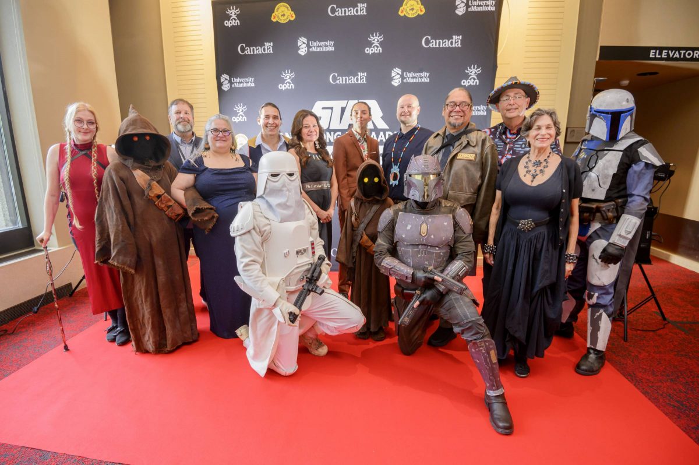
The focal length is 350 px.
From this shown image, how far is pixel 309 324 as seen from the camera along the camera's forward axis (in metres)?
2.94

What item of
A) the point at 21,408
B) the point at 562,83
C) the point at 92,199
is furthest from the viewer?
the point at 562,83

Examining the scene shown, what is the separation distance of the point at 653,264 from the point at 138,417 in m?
7.20

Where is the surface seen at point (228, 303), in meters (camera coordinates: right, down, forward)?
(-1.12, 0.65, 3.23)

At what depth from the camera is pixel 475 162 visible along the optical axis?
9.77 feet

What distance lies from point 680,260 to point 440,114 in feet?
15.1

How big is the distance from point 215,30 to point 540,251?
534 cm

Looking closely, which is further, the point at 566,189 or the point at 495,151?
the point at 495,151

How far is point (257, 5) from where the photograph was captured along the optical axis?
5105 mm

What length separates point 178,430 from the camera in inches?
87.4

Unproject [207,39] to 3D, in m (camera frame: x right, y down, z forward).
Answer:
(-2.19, -2.97, 5.37)

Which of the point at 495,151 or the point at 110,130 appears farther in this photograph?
the point at 110,130

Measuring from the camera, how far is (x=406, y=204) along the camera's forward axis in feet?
8.92

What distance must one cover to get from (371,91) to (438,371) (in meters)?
3.96

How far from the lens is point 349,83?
16.9ft

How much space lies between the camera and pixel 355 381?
2674mm

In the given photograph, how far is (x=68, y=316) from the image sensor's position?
391cm

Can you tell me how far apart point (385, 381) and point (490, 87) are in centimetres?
429

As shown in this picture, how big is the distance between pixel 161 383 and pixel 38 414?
2.46ft

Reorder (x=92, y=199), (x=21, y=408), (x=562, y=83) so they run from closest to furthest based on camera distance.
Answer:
1. (x=21, y=408)
2. (x=92, y=199)
3. (x=562, y=83)

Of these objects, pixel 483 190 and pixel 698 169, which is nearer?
pixel 483 190

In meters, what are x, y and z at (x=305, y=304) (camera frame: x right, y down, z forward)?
(-0.34, 0.56, 2.70)

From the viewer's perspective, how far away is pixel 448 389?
2.57 metres
